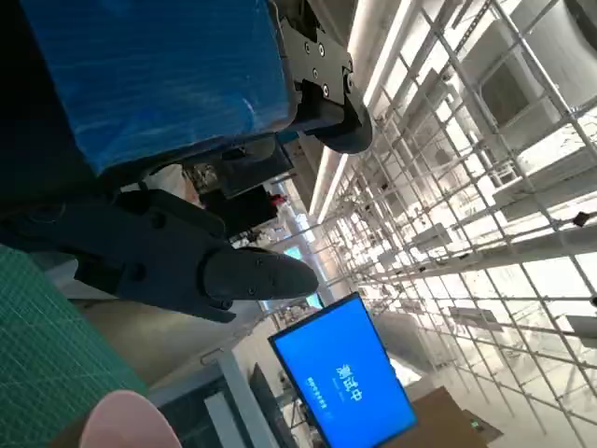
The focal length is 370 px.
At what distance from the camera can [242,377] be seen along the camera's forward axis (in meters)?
1.019

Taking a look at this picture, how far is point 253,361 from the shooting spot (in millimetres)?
1185

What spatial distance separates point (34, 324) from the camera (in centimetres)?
39.6

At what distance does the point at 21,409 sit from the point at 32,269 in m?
0.174

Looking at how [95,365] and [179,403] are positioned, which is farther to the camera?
[179,403]

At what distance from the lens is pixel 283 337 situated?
3.604 ft

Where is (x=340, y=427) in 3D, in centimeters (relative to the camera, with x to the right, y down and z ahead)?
(13.1, 61.5, 111.4)

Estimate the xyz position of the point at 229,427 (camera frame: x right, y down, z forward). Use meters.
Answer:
(-0.190, 0.557, 1.009)

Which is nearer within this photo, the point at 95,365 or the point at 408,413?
the point at 95,365

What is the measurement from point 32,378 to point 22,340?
0.040 meters

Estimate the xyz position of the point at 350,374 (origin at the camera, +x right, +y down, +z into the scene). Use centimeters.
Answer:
(16.5, 46.3, 113.9)

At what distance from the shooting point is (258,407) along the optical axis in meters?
1.037

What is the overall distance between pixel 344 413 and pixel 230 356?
0.406 m

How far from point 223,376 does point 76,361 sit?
0.672 metres

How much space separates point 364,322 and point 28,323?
3.120 feet

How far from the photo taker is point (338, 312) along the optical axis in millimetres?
1149

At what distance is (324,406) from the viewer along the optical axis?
1.109 meters

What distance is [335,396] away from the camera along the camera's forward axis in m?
1.121

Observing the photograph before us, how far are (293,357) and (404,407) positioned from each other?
41.2 cm

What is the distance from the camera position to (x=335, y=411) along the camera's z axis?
1116mm
